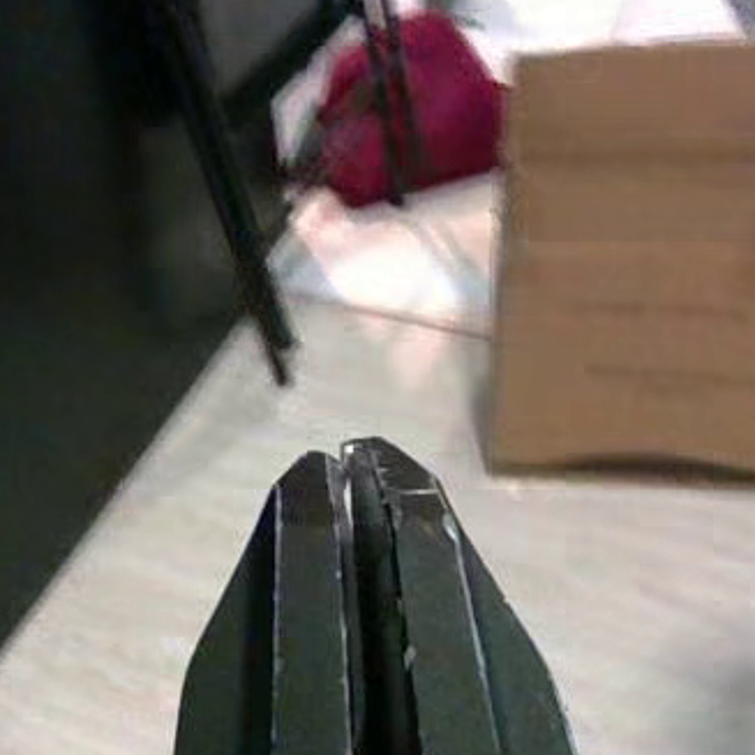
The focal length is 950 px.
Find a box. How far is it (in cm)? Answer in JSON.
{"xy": [730, 264], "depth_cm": 77.5}
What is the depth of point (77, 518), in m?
1.003
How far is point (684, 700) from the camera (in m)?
0.832
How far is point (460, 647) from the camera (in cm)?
7.4
